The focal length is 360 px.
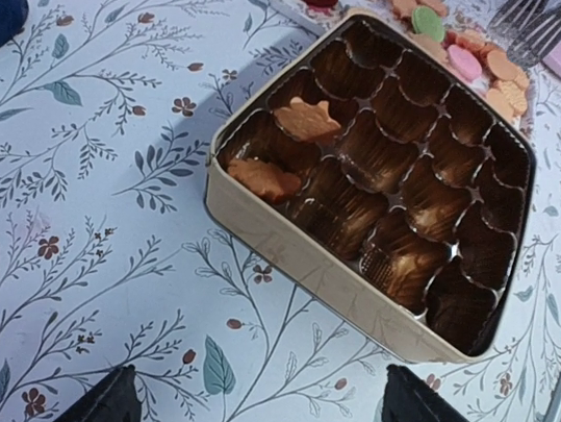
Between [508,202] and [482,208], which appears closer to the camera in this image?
[482,208]

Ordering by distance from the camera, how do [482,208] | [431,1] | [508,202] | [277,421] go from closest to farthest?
[277,421], [482,208], [508,202], [431,1]

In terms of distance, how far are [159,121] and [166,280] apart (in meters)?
0.11

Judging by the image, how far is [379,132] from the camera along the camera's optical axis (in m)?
0.20

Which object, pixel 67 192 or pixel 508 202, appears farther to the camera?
pixel 508 202

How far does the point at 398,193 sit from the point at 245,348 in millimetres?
116

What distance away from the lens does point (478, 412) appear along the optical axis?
19.9 cm

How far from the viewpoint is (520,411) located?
0.21 meters

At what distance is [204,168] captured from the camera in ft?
0.71

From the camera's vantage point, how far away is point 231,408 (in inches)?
6.68

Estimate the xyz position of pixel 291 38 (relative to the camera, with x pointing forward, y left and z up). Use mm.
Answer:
(281, -11, 148)

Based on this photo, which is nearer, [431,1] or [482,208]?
[482,208]

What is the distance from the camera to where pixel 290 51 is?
274mm

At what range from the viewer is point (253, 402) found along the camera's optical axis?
0.17m

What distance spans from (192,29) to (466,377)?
337 mm

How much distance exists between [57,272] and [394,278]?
20.0cm

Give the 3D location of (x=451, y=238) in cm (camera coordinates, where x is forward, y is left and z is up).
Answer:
(18.4, -9.6, -1.5)

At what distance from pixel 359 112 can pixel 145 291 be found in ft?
0.51

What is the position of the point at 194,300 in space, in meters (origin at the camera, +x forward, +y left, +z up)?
(0.187, 0.047, -0.049)

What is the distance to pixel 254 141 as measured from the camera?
0.19 m

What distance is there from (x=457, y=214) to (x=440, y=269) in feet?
0.14

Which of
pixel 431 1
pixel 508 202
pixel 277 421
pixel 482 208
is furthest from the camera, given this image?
pixel 431 1

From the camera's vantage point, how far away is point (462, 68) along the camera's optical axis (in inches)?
12.29
